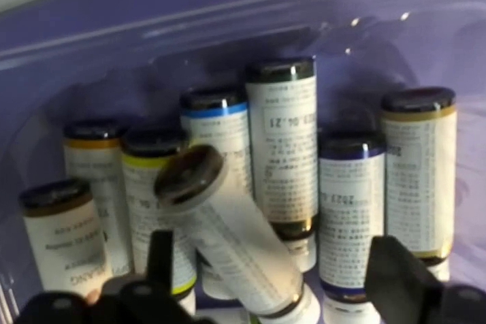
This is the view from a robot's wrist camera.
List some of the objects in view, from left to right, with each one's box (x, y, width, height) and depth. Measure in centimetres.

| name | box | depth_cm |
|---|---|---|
| small labeled bottle | [63, 119, 69, 157] | 17.0 |
| small labeled bottle | [121, 126, 76, 187] | 16.0 |
| small labeled bottle | [180, 87, 72, 213] | 16.7 |
| small labeled bottle | [245, 57, 74, 215] | 16.4 |
| small labeled bottle | [319, 132, 68, 169] | 17.3 |
| small labeled bottle | [381, 87, 76, 179] | 16.7 |

